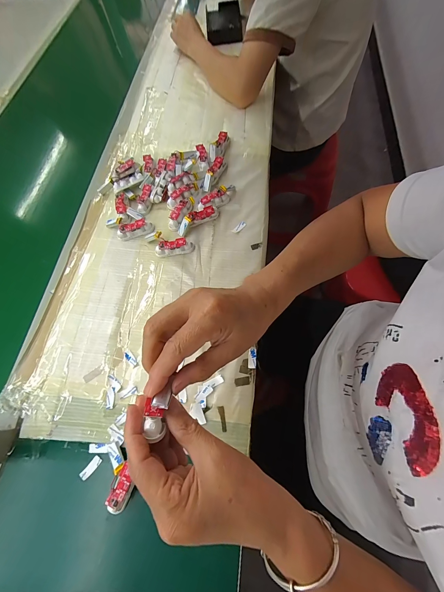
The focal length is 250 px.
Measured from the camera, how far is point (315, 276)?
31.0cm

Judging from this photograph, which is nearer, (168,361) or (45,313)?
(168,361)

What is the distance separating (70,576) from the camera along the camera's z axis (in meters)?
0.271

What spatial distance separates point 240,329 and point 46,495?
0.322 metres

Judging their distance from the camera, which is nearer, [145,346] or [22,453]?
[145,346]

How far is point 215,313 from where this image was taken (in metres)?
0.202

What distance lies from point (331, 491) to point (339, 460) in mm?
59

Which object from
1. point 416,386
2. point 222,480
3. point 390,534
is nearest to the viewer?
point 222,480

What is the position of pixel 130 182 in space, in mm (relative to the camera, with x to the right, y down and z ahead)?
(-168, -207, 464)

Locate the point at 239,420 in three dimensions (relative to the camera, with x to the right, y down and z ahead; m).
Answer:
(0.023, 0.156, 0.318)

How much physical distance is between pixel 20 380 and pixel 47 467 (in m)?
0.119

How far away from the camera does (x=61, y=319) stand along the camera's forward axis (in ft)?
1.257

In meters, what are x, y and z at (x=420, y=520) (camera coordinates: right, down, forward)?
(0.162, 0.184, 0.208)

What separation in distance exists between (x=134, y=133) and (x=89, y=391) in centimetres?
51.3

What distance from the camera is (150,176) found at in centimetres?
47.1

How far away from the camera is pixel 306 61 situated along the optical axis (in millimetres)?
596

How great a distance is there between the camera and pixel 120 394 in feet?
1.109

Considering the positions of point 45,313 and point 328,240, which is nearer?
point 328,240

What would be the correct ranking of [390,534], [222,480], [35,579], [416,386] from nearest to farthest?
[222,480] < [416,386] < [35,579] < [390,534]

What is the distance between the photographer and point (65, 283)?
1.342 feet

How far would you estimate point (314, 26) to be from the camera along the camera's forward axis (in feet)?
1.650

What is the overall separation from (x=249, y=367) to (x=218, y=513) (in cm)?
17.8

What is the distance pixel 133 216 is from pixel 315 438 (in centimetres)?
47.1
